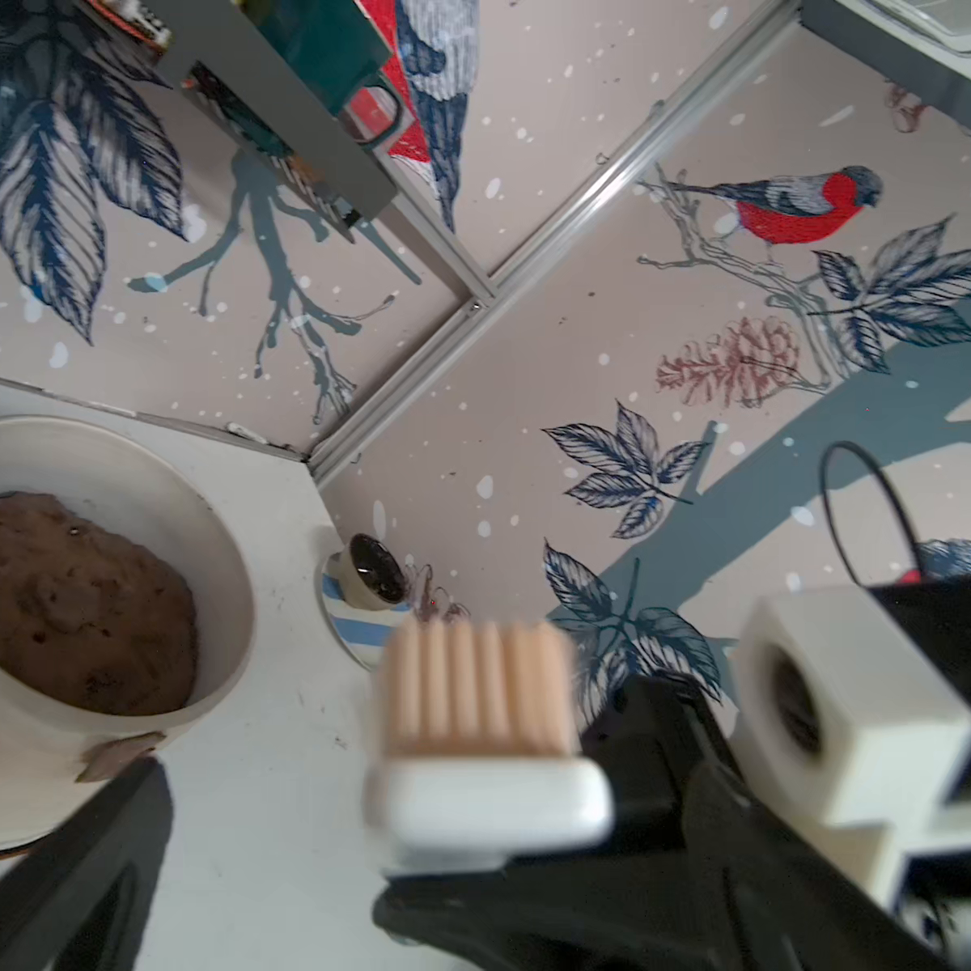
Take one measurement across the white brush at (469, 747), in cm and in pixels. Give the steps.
Actual size ≈ 2.8 cm
Endpoints: (381, 747), (578, 747)
Size in the image = 578 − 381 = 197 px
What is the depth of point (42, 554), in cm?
36.1
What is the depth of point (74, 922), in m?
0.072
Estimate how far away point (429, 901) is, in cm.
13.0
